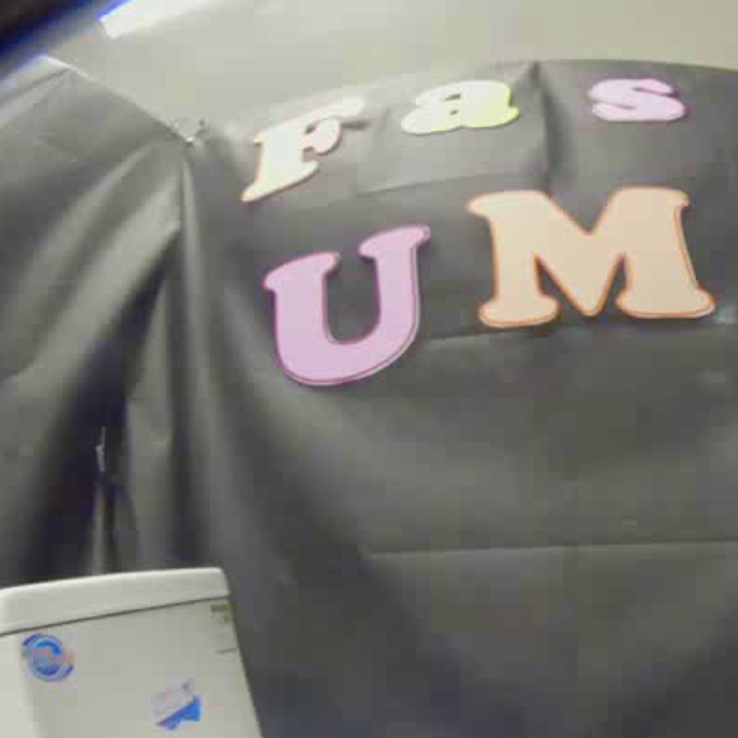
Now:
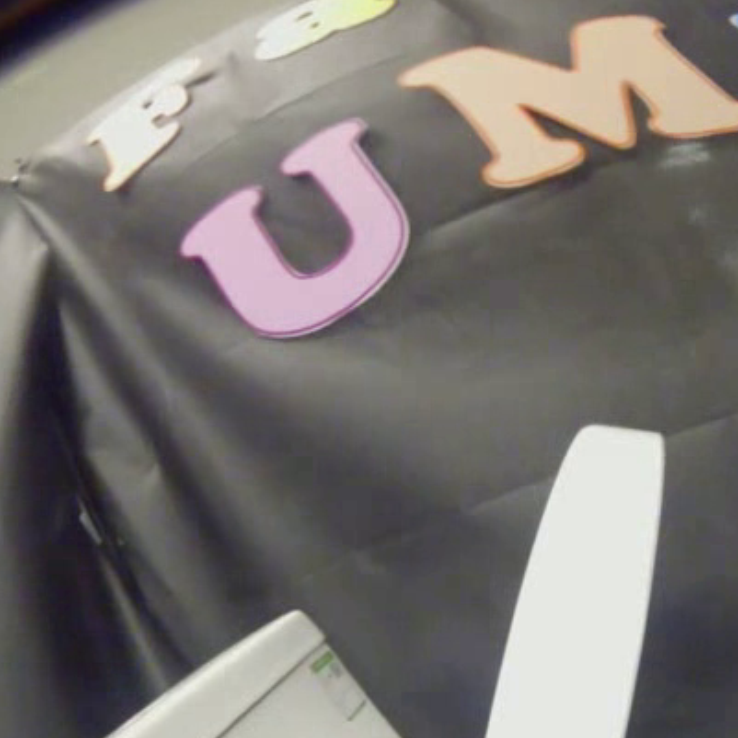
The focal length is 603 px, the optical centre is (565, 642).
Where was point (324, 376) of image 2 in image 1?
[312, 420]
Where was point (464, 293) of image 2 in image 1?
[431, 394]
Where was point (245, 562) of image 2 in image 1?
[197, 534]
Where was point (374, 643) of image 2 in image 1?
[263, 629]
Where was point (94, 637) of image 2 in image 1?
[65, 538]
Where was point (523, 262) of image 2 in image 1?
[483, 388]
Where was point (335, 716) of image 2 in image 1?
[212, 645]
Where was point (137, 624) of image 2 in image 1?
[100, 542]
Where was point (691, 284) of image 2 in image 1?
[588, 438]
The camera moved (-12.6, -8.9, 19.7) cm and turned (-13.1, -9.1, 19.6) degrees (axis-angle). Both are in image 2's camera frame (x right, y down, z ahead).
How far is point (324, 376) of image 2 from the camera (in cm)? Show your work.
In image 1: (312, 420)
Lens distortion: too large to triangulate
Depth ~ 63.1 cm
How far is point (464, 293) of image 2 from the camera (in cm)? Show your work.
In image 1: (431, 394)
Lens distortion: too large to triangulate
Depth ~ 56.6 cm
